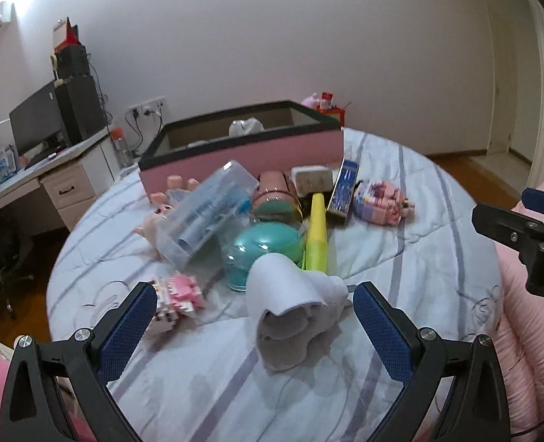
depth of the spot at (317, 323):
12 centimetres
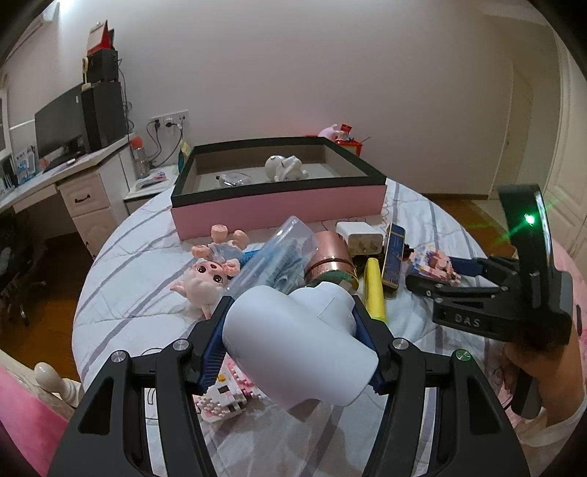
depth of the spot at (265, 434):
10 centimetres
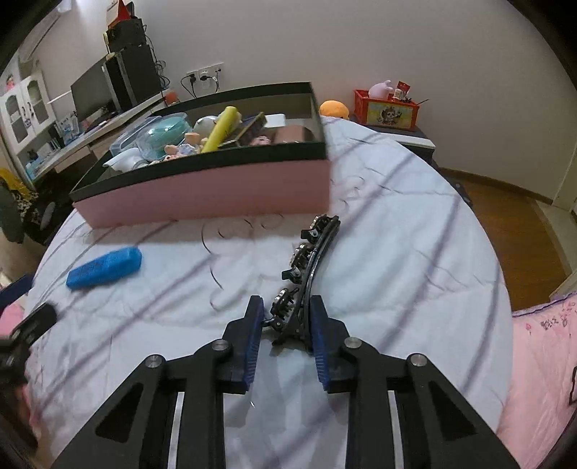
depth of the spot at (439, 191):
17 centimetres
